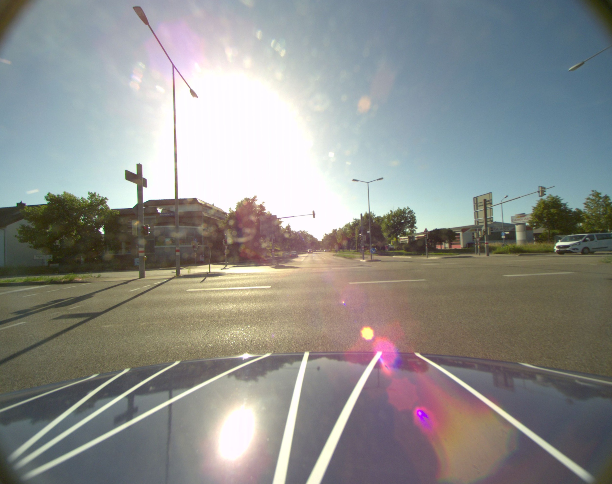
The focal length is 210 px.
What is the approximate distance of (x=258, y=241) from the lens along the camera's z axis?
141 ft

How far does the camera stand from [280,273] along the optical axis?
12.8 m

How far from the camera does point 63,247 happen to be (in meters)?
29.0

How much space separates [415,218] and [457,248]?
12336 mm

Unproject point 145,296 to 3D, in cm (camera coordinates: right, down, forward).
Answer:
(-579, 184, 769)

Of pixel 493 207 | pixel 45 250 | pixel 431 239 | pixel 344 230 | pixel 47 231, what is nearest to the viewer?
pixel 493 207

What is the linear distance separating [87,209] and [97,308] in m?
38.1

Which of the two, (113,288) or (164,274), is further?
(164,274)

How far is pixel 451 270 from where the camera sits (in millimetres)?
11815

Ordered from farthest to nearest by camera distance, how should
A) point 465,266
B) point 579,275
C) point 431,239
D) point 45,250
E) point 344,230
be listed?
point 344,230, point 431,239, point 45,250, point 465,266, point 579,275

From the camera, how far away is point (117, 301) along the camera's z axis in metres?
6.99

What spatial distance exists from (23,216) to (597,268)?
195 feet

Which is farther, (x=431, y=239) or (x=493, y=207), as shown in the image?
(x=431, y=239)

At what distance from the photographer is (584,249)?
20007mm

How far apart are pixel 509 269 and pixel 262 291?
12462 millimetres

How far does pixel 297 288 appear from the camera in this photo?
26.3 feet

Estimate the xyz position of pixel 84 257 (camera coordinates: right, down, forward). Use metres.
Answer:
(-35.46, 2.02, 34.25)

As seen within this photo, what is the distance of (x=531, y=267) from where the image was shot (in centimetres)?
1170

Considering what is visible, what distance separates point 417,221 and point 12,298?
57524 mm

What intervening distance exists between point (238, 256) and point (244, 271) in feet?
76.6

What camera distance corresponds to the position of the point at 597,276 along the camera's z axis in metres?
8.58

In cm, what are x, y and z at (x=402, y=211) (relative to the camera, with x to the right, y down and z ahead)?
(2290, -792, 5182)

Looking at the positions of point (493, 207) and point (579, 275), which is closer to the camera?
point (579, 275)
